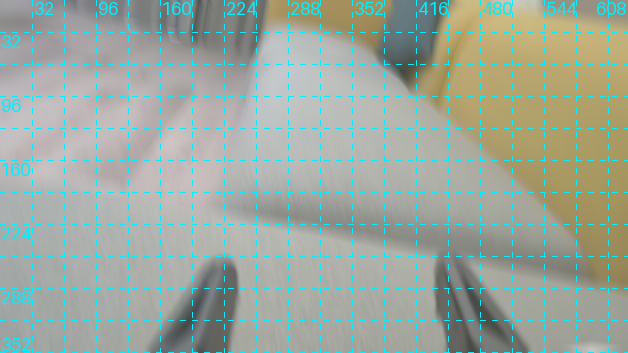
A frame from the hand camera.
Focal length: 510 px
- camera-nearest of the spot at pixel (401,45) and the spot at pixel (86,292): The spot at pixel (86,292)
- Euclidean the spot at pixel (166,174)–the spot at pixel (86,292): 115 cm
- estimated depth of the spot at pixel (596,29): 106 cm
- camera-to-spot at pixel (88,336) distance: 29 cm
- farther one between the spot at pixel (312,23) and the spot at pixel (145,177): The spot at pixel (312,23)
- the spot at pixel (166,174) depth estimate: 145 cm
